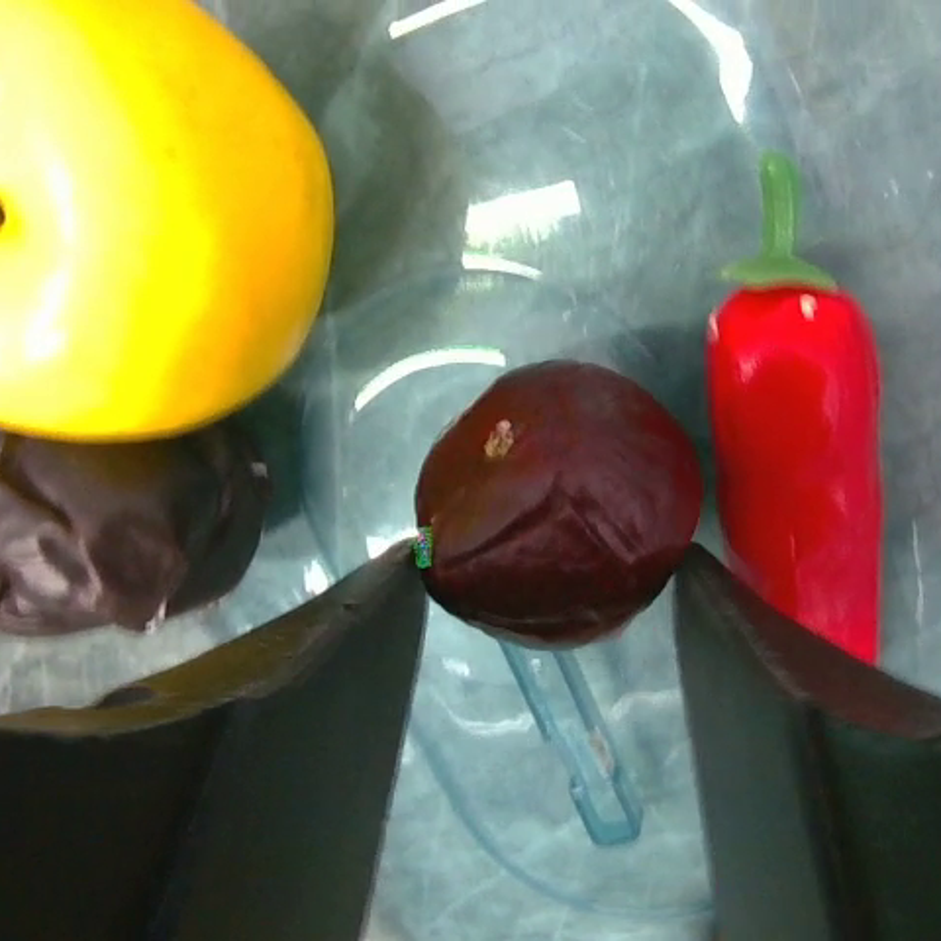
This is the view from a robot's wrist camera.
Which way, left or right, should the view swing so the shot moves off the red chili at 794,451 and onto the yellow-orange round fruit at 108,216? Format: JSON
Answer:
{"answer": "left"}
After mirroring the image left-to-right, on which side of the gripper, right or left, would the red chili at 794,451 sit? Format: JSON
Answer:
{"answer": "left"}
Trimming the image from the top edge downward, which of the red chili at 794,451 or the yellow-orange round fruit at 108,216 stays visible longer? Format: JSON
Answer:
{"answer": "the red chili"}
